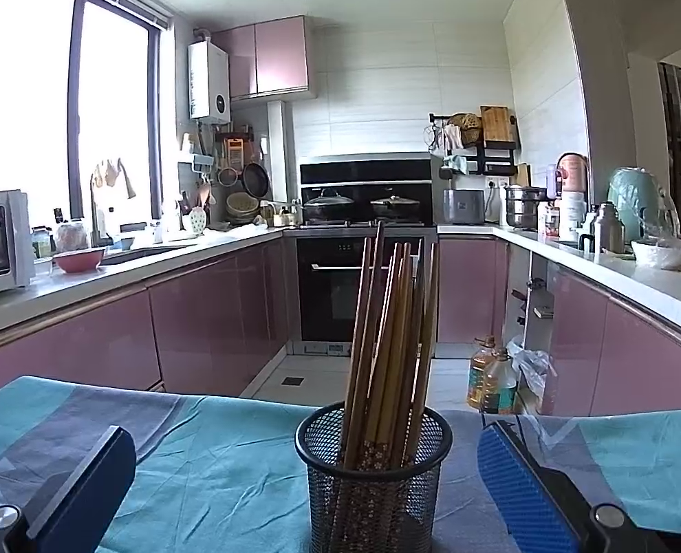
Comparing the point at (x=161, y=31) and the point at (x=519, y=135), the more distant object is the point at (x=519, y=135).
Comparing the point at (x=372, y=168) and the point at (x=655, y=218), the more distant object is the point at (x=372, y=168).
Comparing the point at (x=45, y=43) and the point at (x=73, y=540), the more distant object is the point at (x=45, y=43).
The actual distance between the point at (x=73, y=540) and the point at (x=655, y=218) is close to 1.78 m.
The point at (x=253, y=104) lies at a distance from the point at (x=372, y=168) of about 1.00 m.
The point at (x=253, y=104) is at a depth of 2.89 m.
